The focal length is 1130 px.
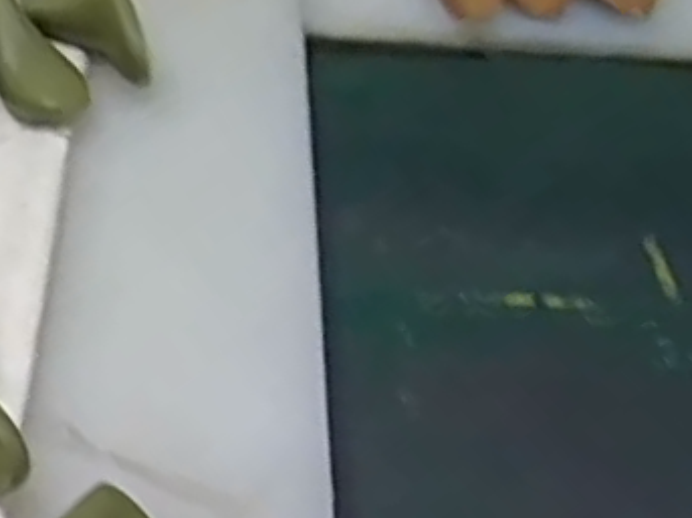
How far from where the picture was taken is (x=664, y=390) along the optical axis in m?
1.029

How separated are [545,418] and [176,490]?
0.343 m

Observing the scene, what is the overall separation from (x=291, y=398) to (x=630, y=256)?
1.393ft

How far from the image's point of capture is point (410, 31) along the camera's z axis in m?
1.402

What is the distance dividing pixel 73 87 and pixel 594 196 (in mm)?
540

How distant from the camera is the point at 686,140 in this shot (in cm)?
126.1

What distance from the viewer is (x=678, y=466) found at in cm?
94.2

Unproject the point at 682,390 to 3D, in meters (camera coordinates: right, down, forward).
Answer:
(0.301, 0.118, 1.035)

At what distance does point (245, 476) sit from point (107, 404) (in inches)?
5.30

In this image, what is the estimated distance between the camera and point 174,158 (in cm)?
106.6

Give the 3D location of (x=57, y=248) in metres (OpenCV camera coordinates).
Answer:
(-0.253, -0.009, 0.978)

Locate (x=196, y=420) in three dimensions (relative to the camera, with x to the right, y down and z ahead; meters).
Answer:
(-0.120, 0.129, 0.898)

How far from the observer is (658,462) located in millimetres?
944

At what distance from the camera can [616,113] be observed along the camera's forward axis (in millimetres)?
1259

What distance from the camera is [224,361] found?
93.2 cm

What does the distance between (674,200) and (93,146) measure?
23.70 inches

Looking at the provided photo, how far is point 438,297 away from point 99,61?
434 millimetres

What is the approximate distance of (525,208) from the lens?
1.182 m
